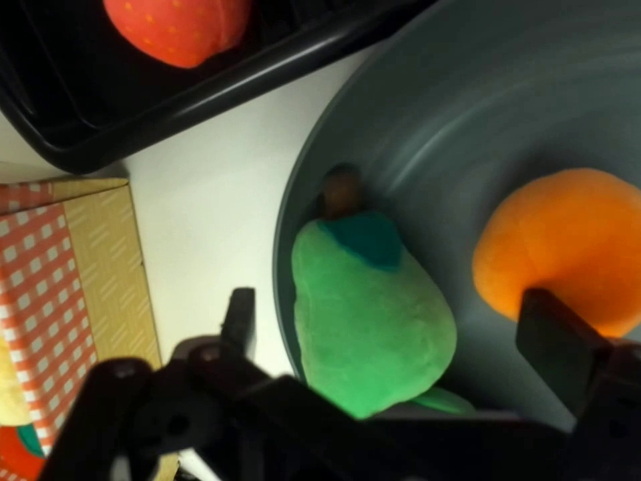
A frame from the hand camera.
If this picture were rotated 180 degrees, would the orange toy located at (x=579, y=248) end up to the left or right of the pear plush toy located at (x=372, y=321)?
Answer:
Left
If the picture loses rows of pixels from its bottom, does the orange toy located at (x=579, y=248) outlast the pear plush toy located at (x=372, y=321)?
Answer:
Yes
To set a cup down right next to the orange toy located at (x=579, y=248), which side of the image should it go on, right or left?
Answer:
Right
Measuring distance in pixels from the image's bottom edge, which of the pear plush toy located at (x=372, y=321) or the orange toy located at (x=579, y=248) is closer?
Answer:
The pear plush toy
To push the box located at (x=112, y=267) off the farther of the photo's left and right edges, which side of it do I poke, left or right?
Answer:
Left
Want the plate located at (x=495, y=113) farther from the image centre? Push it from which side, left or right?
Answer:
Left
